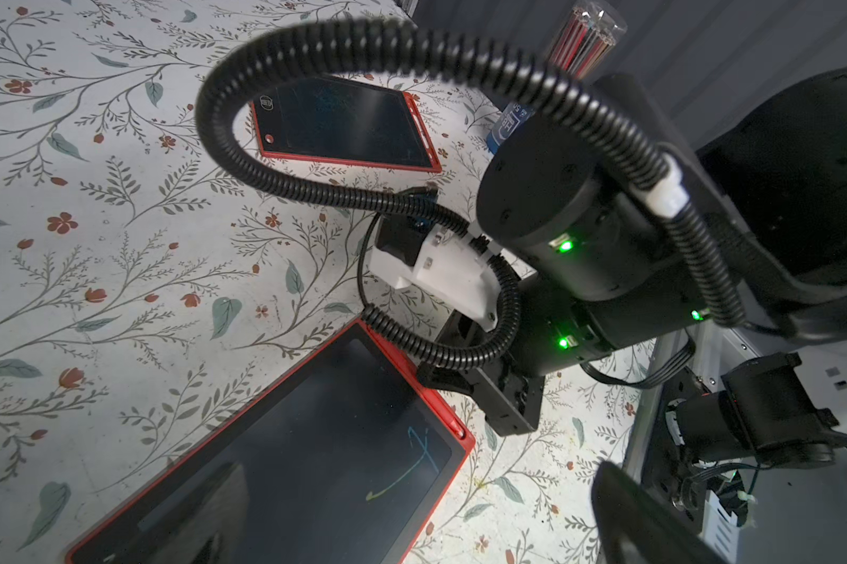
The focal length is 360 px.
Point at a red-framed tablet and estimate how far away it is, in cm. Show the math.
Location: (330, 120)
Edges: (251, 113), (426, 128)
Apparent size = sqrt((426 - 251)**2 + (128 - 113)**2) = 176 px
Real size ~ 22.4 cm
Distance = focal length * real size / apparent size = 360 * 22.4 / 176 = 45.8 cm
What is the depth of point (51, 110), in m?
0.288
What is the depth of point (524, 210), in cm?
12.5
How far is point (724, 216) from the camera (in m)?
0.116
